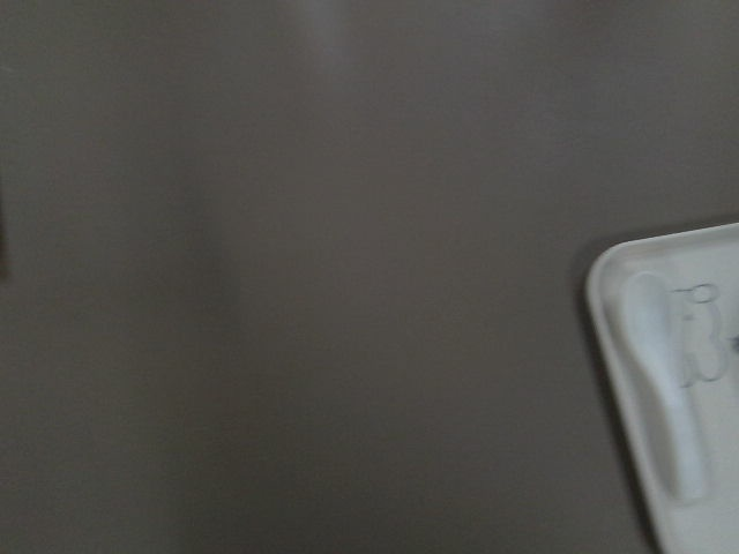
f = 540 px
Prompt: Tell me the distance from the viewpoint to the point at (382, 418).
Response: ~341 mm

Prompt: Compute the norm of the vector from the point at (590, 245) to the point at (161, 64).
Response: ~316 mm

Prompt: Estimate how far the point at (573, 292) lies from the point at (656, 249) in the physical scene.
Response: ~67 mm

Prompt: Depth estimate for the point at (573, 292), please.
Response: ~357 mm

Prompt: Range to the point at (656, 249)?
Response: ~365 mm

Prompt: Find the real distance, not the image one, between the point at (382, 418) and the point at (666, 173).
Response: ~260 mm

Prompt: Distance of the point at (161, 64) from the lens?
Response: ~364 mm

Prompt: Could you estimate how far the point at (590, 245) is from the camera?
Response: ~364 mm

